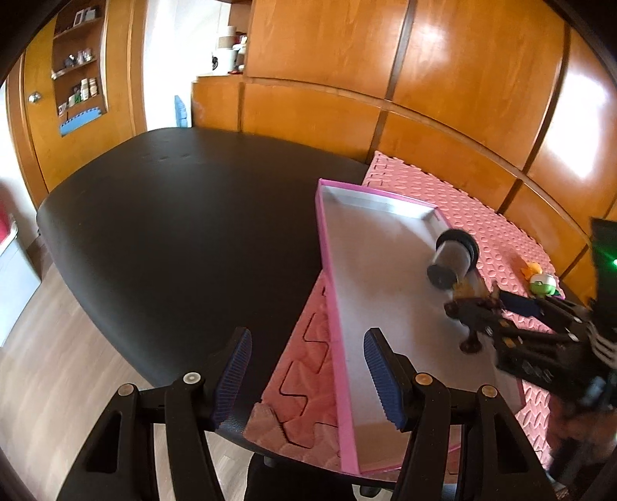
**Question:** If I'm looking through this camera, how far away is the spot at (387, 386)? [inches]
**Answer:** 3.1

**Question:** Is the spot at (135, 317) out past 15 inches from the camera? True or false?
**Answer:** False.

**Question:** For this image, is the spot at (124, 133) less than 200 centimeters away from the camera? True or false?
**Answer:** True.

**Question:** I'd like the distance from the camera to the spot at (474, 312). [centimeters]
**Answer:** 15.4

